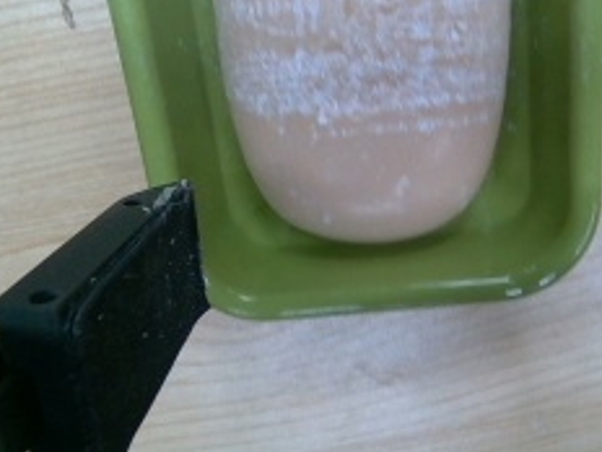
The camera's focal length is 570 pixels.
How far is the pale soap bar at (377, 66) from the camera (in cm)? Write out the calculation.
Physical size ≈ 5.6 cm
Edge pixels: (221, 66), (507, 66)
Apparent size = 507 - 221 = 286 px
Depth = focal length · physical size / apparent size = 570 · 5.6 / 286 = 11.2 cm
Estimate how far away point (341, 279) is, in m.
0.124
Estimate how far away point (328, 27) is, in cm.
10.4
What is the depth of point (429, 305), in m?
0.124
